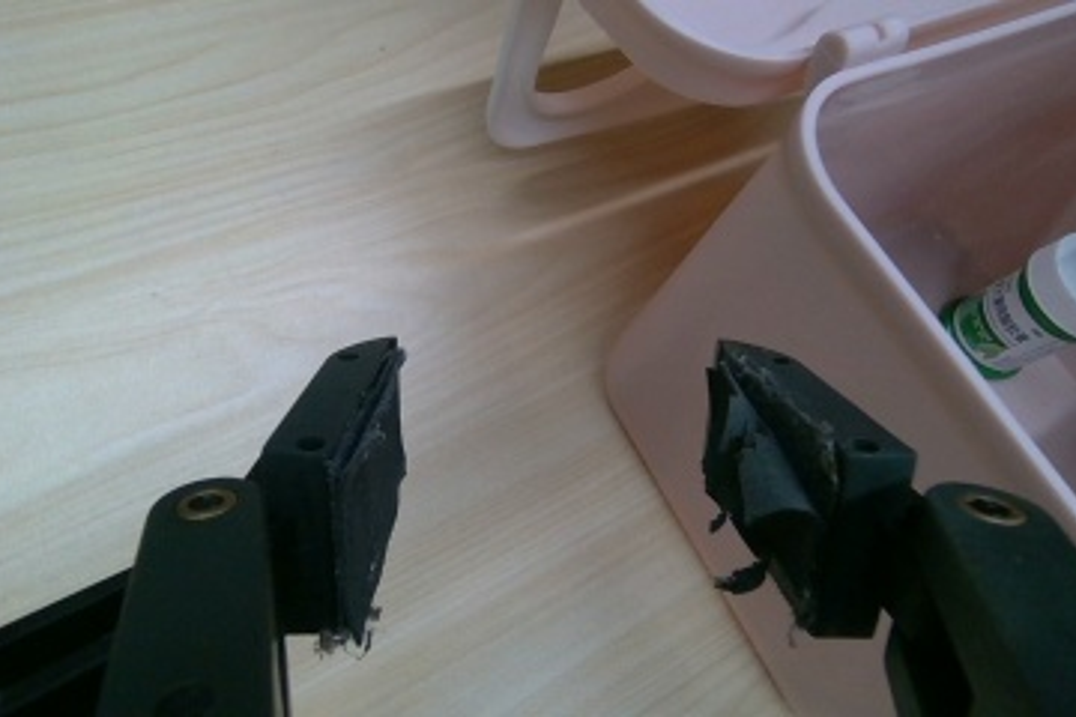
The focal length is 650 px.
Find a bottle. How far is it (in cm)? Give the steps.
Location: (1050, 306)
Endpoints: (1026, 262), (1062, 347)
Apparent size = √((1062 - 1026)² + (347 - 262)²) = 92 px
Physical size ≈ 3.4 cm
Distance from the camera = focal length · physical size / apparent size = 650 · 3.4 / 92 = 24.0 cm
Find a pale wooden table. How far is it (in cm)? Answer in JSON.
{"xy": [138, 225], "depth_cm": 22.3}
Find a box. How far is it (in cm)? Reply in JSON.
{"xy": [826, 210], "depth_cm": 12.0}
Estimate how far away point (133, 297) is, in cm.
21.3
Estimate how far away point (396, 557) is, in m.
0.199
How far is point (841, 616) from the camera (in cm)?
7.6
